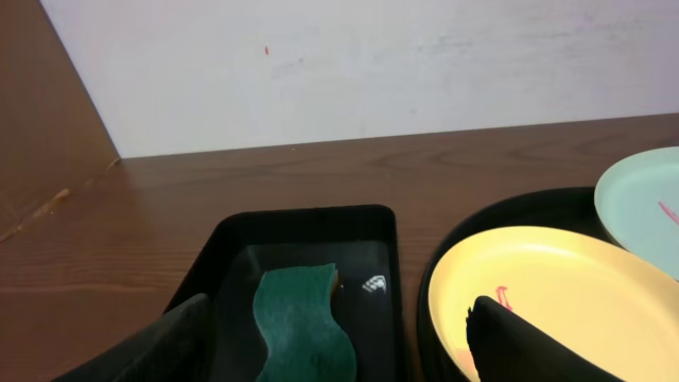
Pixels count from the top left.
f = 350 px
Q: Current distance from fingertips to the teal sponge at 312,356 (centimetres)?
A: My estimate: 15.7 cm.
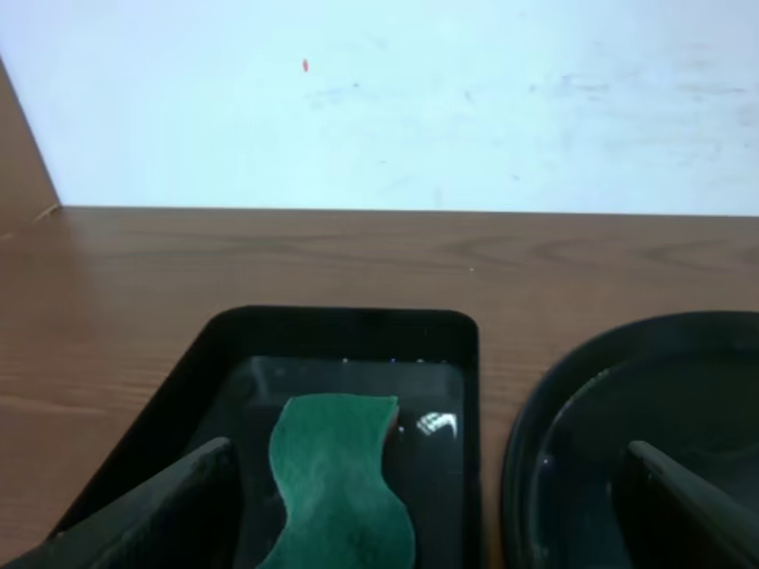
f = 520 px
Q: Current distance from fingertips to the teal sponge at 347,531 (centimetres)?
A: My estimate: 15.7 cm.
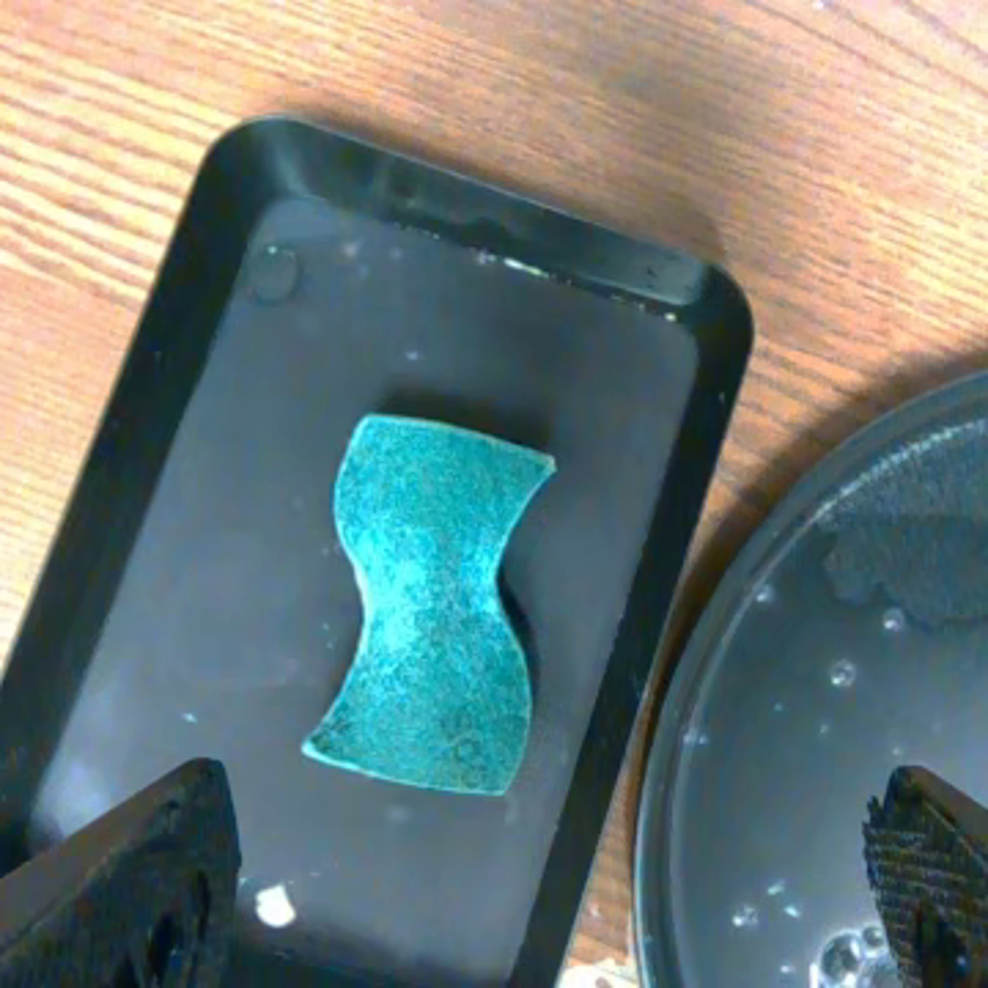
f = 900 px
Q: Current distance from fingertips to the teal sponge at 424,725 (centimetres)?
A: My estimate: 19.3 cm.
